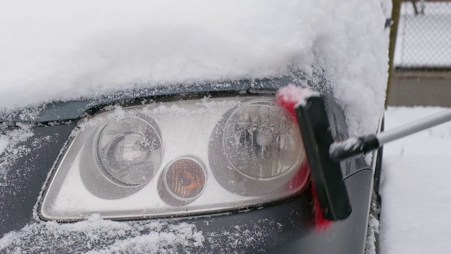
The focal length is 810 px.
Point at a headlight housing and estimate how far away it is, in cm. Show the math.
Pixel: (179, 159)
Opposite edges: (51, 179), (300, 143)
Apparent span = sqrt((300 - 51)^2 + (179 - 143)^2) = 252 px
Real span ≈ 42.0 cm
Distance from the camera = focal length * real span / apparent span = 810 * 42.0 / 252 = 135.0 cm
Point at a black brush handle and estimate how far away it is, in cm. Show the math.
Pixel: (353, 147)
Opposite edges: (330, 153), (378, 141)
Apparent span = sqrt((378 - 330)^2 + (153 - 141)^2) = 49 px
Real span ≈ 7.9 cm
Distance from the camera = focal length * real span / apparent span = 810 * 7.9 / 49 = 130.6 cm
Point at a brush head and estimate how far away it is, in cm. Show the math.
Pixel: (322, 158)
Opposite edges: (307, 98), (338, 219)
Apparent span = sqrt((338 - 307)^2 + (219 - 98)^2) = 125 px
Real span ≈ 20.1 cm
Distance from the camera = focal length * real span / apparent span = 810 * 20.1 / 125 = 130.2 cm
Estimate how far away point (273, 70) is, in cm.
133.5
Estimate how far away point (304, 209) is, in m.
1.36
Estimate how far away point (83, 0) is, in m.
1.46
